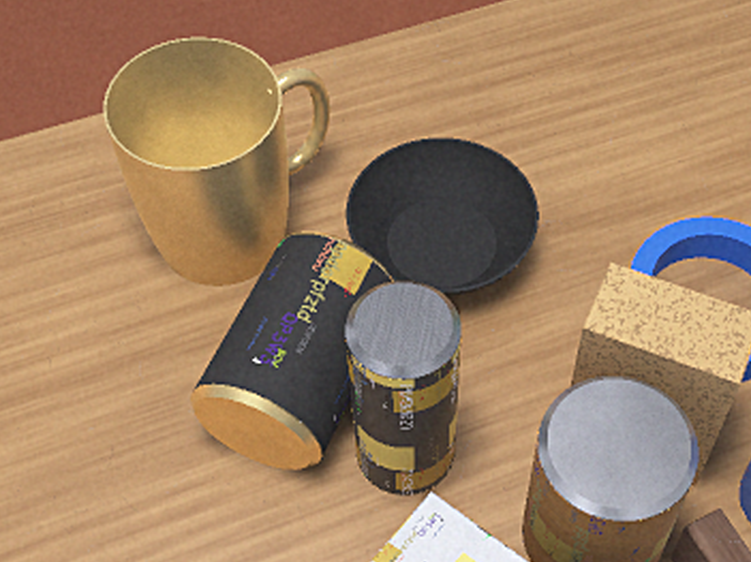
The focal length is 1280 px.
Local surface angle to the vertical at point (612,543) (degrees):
0 degrees
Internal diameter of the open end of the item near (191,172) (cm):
8.9 centimetres
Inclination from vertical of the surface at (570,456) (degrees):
90 degrees
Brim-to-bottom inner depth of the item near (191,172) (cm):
11.1 centimetres
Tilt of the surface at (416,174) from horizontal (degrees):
51 degrees
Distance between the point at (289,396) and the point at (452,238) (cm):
17.7 centimetres
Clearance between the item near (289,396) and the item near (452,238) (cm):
0.5 centimetres
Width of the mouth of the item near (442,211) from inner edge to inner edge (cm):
10.8 centimetres
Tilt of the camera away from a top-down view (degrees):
34 degrees
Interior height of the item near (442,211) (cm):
3.0 centimetres
